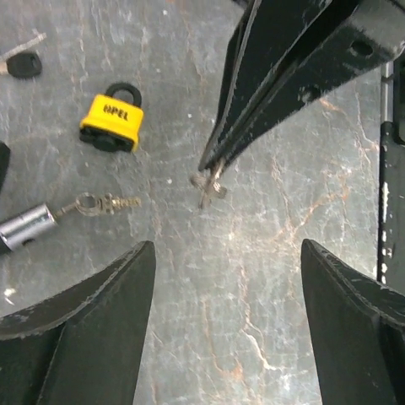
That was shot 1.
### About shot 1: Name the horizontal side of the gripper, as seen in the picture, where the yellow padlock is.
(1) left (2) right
(1)

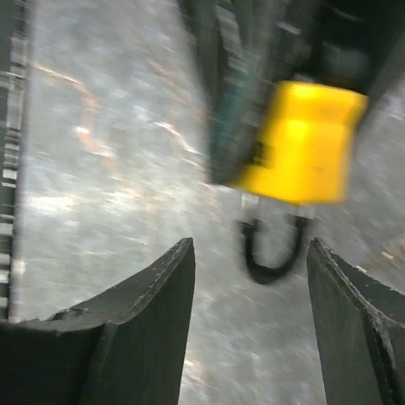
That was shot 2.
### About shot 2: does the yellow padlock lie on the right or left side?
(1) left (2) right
(2)

